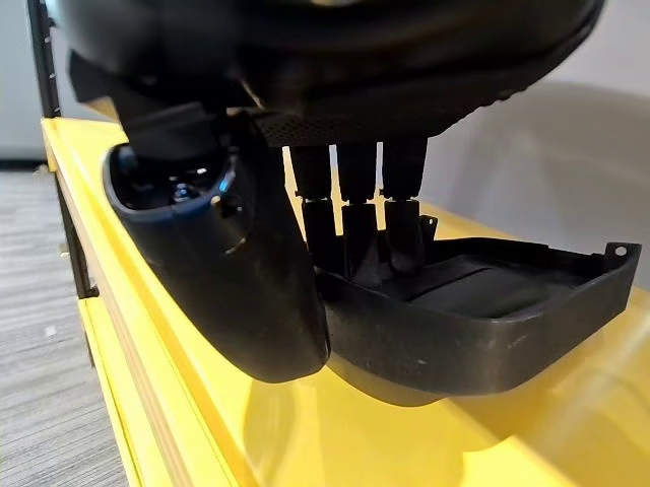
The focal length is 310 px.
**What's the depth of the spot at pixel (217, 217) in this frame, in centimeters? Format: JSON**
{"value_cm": 6.1}

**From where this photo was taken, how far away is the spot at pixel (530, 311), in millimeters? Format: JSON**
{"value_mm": 84}

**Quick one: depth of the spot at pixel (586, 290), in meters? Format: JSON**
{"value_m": 0.097}

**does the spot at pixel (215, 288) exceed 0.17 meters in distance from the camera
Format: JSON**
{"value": false}

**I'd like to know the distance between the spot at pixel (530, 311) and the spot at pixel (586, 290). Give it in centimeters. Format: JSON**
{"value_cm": 3.0}

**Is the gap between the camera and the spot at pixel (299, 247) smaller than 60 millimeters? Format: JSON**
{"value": false}

